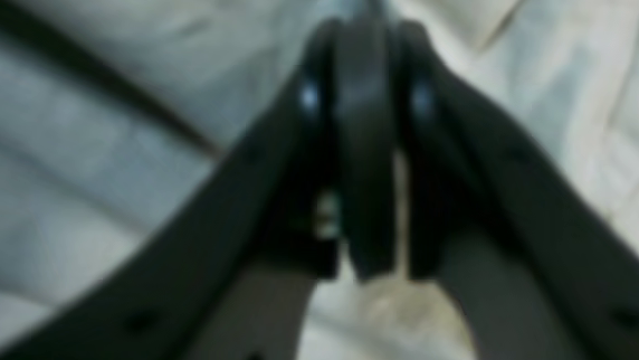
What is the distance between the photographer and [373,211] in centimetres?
9.2

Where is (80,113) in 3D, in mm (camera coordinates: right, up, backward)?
(-50, 15, -136)

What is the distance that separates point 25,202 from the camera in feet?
0.465

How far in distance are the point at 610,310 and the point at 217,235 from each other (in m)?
0.043

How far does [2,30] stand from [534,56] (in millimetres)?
114

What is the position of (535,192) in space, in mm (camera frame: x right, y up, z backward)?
(27, -2, -75)

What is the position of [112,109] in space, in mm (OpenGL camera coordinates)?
(-44, 16, -137)

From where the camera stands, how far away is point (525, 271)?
0.066 meters

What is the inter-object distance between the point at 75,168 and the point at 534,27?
10.7 cm

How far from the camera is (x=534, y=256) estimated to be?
0.066 metres

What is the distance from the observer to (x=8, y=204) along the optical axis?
0.142 metres

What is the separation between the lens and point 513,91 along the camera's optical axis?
0.450 ft

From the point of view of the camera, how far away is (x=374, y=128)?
0.291ft

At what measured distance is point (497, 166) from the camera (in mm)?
79

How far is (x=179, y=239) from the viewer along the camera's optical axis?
2.88 inches
